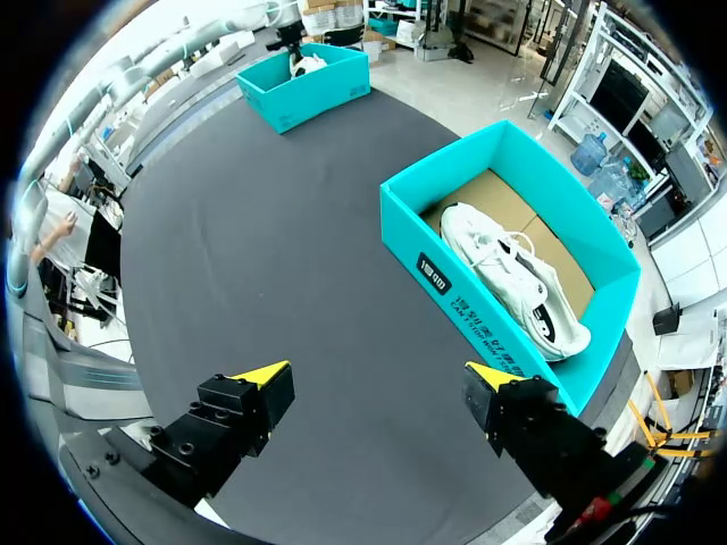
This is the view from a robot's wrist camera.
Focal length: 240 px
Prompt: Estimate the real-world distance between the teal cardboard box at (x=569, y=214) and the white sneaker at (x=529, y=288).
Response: 21.4 centimeters.

